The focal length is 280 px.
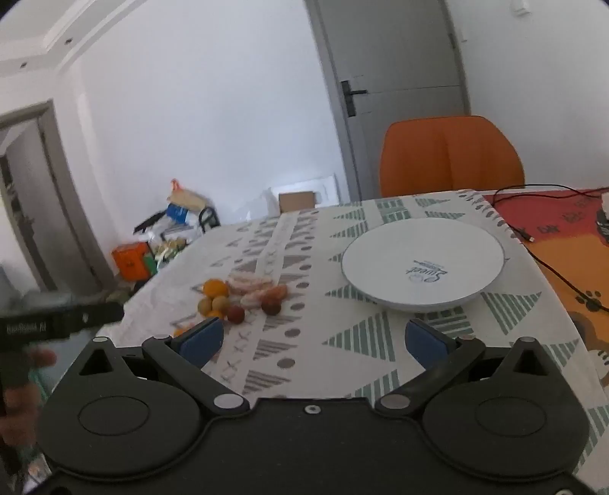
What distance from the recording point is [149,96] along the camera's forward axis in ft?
5.501

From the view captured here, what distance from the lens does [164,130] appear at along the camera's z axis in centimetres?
178.6

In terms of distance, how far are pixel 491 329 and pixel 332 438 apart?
0.910 ft

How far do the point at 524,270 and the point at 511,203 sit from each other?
29.0 cm

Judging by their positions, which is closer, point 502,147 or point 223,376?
point 223,376

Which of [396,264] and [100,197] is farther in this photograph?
[100,197]

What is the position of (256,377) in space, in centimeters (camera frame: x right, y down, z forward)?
(-6.4, 14.0, 29.1)

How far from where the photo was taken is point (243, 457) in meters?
0.040

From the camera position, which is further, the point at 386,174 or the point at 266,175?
the point at 266,175

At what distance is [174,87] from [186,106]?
194 millimetres

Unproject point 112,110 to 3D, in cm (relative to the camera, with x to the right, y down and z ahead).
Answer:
(-170.9, -120.1, 174.3)

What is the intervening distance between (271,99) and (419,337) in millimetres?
1847

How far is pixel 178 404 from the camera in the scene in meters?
0.051

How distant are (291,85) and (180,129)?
2.847 feet

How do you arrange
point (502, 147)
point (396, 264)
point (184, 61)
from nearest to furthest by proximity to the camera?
point (396, 264)
point (502, 147)
point (184, 61)

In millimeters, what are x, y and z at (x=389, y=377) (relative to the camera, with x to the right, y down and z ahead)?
(72, 119, 245)

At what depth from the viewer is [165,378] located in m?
0.066

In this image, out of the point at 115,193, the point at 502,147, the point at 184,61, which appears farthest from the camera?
the point at 115,193

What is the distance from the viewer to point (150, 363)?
74 millimetres

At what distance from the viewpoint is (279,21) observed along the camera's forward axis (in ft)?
4.492

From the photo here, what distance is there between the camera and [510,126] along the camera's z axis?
0.990 meters

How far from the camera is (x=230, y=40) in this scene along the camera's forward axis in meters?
1.455
